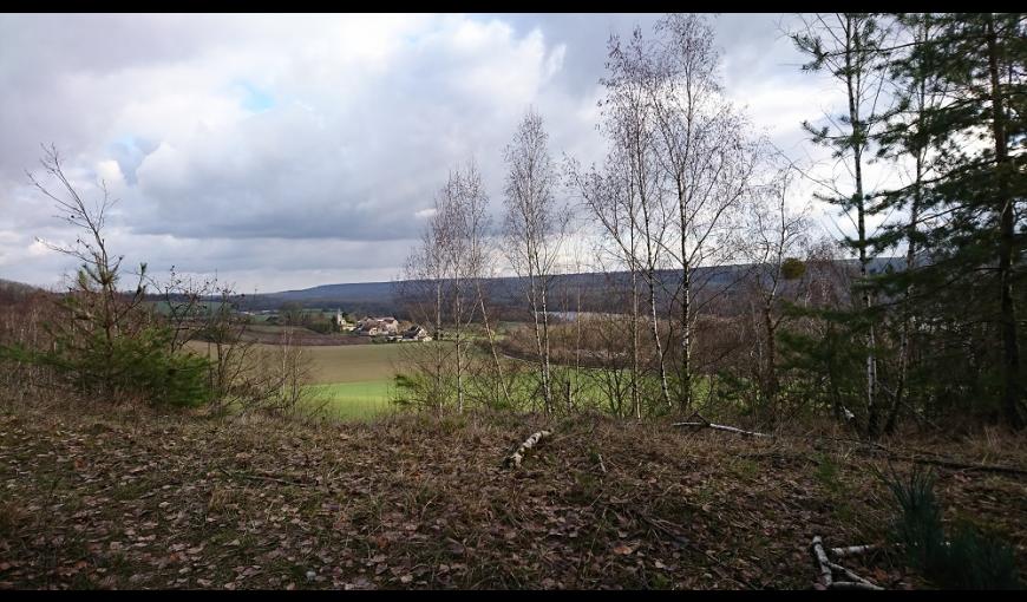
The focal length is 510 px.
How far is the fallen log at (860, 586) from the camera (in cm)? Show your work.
Opposite edges: (829, 586), (884, 588)
Actual size ≈ 33.6 cm
Size in pixels = √((884 - 829)² + (588 - 586)²) = 55 px
Depth = focal length · actual size / size in pixels = 510 · 33.6 / 55 = 311.6 cm
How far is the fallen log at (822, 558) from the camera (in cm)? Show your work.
Opposite edges: (816, 535), (829, 586)
Actual size ≈ 36.5 cm
Size in pixels = √((829 - 816)² + (586 - 535)²) = 53 px
Depth = focal length · actual size / size in pixels = 510 · 36.5 / 53 = 351.2 cm
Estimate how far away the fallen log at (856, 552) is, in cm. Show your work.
Opposite edges: (827, 553), (879, 548)
Actual size ≈ 37.3 cm
Size in pixels = √((879 - 827)² + (553 - 548)²) = 52 px
Depth = focal length · actual size / size in pixels = 510 · 37.3 / 52 = 365.8 cm
